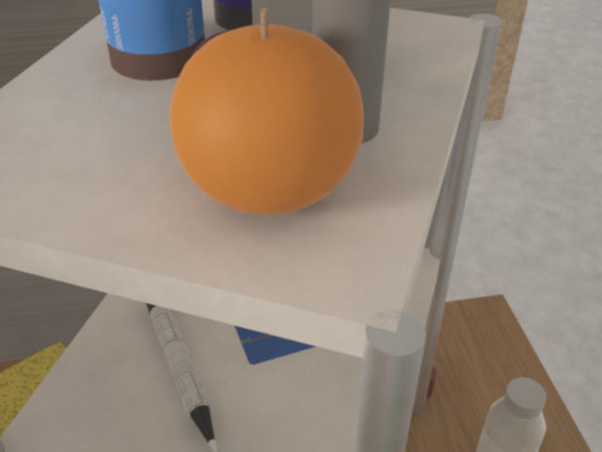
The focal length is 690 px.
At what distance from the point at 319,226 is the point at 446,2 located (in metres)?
0.546

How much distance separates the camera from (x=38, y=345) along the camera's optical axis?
0.958m

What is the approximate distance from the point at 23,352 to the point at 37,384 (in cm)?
32.5

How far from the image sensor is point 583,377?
182.5 centimetres

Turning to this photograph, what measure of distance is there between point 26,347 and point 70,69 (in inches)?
27.11

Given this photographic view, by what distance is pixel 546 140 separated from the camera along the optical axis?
8.814 feet

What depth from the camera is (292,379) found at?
1.474ft

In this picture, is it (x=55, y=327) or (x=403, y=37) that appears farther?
(x=55, y=327)

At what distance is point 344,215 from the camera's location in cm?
27.8

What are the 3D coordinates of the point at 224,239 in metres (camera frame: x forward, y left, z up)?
(0.266, 0.029, -0.005)

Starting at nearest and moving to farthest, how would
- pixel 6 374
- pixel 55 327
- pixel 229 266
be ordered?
pixel 229 266 < pixel 6 374 < pixel 55 327

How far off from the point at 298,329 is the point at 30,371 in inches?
20.41

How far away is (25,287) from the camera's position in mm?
888

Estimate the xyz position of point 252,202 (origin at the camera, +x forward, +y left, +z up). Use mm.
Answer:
(250, 17, 8)

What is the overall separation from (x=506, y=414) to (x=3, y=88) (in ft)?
1.412

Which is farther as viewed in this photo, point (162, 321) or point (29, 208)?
point (162, 321)

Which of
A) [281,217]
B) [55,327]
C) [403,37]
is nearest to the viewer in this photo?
[281,217]

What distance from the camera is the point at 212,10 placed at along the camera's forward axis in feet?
1.408

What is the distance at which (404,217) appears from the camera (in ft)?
0.907

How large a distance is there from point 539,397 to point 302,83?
399 millimetres

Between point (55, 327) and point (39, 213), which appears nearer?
point (39, 213)

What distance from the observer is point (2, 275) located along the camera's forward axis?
0.868 meters

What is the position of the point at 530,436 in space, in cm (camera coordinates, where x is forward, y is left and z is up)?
(54.6, -18.2, -16.6)
